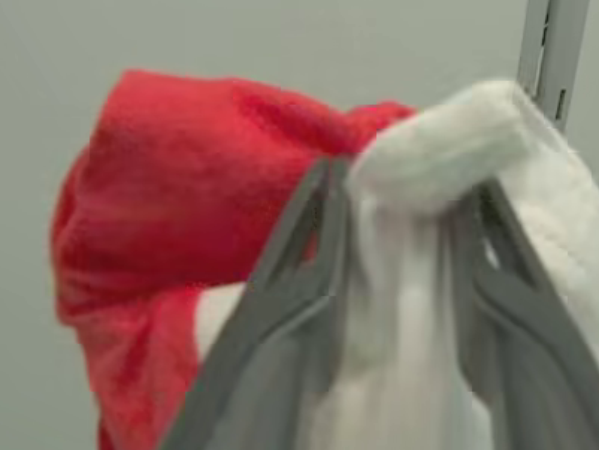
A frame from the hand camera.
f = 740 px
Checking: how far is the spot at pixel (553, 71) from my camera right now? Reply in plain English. Its depth is about 29.4 inches.
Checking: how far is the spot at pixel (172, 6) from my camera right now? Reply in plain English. Its depth is about 22.1 inches.
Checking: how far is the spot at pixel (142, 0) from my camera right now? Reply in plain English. Its depth is about 21.7 inches.
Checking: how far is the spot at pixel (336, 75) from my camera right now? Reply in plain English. Its depth is about 25.4 inches.
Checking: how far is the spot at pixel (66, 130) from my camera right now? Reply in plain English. Its depth is about 22.5 inches.
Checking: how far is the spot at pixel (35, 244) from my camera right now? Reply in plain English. Its depth is about 23.6 inches.
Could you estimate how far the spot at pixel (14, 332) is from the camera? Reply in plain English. It's roughly 24.6 inches from the lens.
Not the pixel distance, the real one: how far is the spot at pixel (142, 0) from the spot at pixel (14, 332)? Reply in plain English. It comes to 11.4 inches.
